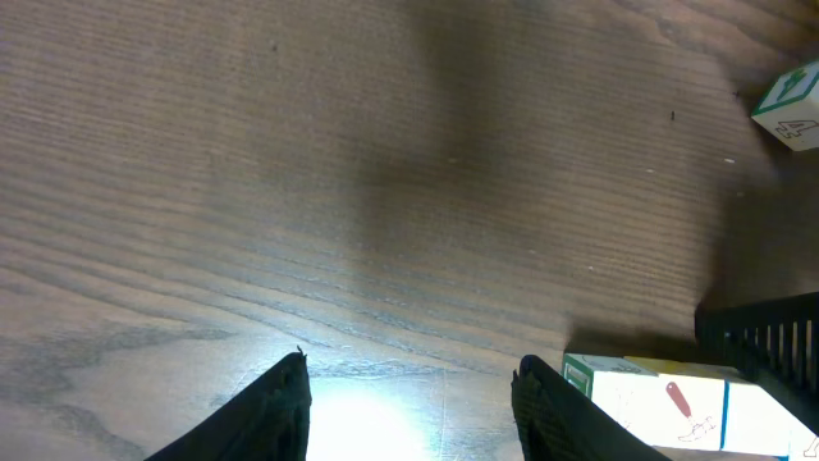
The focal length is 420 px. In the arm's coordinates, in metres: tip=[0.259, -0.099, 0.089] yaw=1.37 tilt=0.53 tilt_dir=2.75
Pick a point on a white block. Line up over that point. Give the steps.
White block: pixel (786, 113)
Going straight down, the gripper lands at: (386, 316)
Error right in the picture: about 0.189 m
Error up in the picture: about 0.099 m
Picture right, in the arm's axes = (cos(yaw), sin(yaw)) = (cos(1.37), sin(1.37)) = (0.199, 0.980)
Picture up, in the arm's axes = (-sin(yaw), cos(yaw)) = (-0.980, 0.199)
Move = error right * picture right + error up * picture up = 0.189 * (0.199, 0.980) + 0.099 * (-0.980, 0.199) = (-0.059, 0.205) m
New position = tip + move = (0.259, -0.099) + (-0.059, 0.205) = (0.200, 0.106) m
Distance to move = sqrt((-0.059)^2 + 0.205^2) = 0.213 m
Lined up before moving (within 0.02 m)? 0.213 >= 0.02, so no
